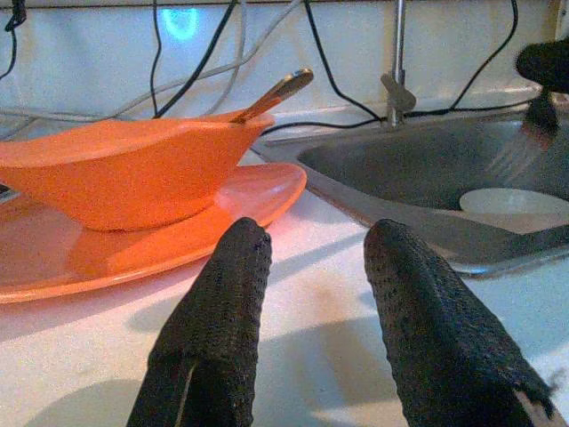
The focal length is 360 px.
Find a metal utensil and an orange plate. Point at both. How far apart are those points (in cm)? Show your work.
Metal utensil: pixel (300, 77), depth: about 17.1 cm
Orange plate: pixel (54, 257), depth: about 19.1 cm
Gap in the image plane: about 15.9 cm
Depth gap = 19.1 - 17.1 = 2.0 cm
Distance = sqrt(gap in the image plane^2 + depth gap^2) = sqrt(15.9^2 + 2.0^2) = 16.0 cm
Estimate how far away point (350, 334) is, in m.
0.13
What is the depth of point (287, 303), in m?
0.15
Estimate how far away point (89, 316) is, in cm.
14.5
